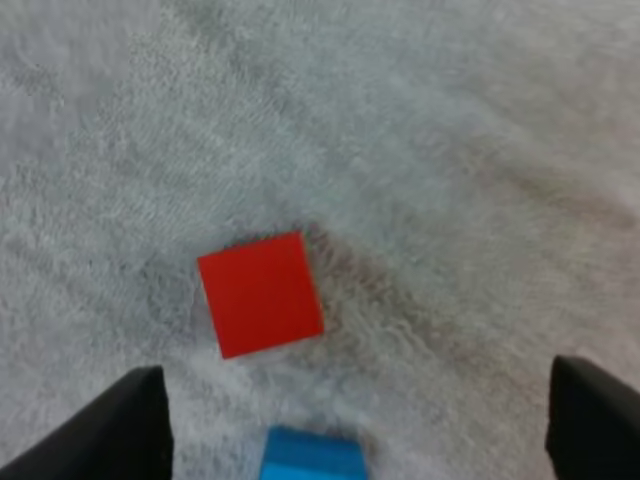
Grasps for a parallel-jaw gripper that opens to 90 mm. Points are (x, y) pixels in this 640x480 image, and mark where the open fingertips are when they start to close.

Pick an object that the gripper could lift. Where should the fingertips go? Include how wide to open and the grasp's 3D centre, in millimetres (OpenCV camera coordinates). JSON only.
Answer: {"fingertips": [[190, 308], [338, 270]], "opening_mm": 61, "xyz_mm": [-25, 16, 246]}

